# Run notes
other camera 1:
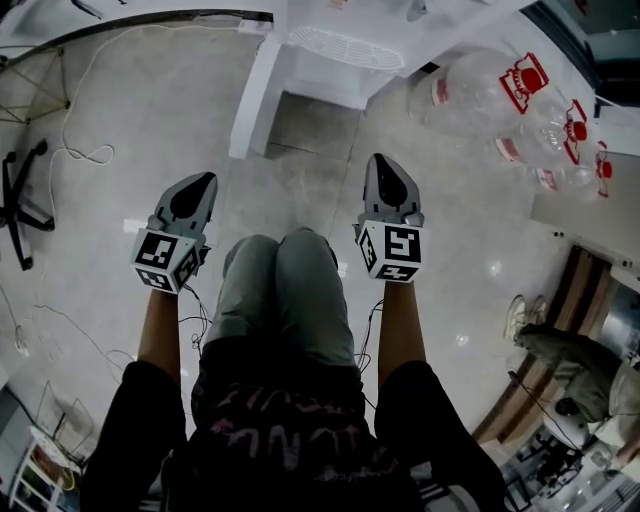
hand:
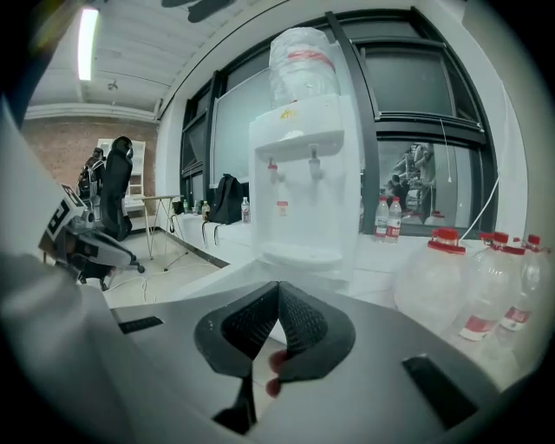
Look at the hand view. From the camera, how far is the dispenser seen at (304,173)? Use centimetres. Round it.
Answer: approximately 33 cm
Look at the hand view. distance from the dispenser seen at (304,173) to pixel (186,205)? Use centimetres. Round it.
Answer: approximately 225 cm
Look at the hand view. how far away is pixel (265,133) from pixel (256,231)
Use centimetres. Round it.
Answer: approximately 29 cm
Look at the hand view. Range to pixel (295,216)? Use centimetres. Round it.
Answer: approximately 36 cm
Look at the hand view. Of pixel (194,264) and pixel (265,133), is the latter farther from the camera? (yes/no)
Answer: no
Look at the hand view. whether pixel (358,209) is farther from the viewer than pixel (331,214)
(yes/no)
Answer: no
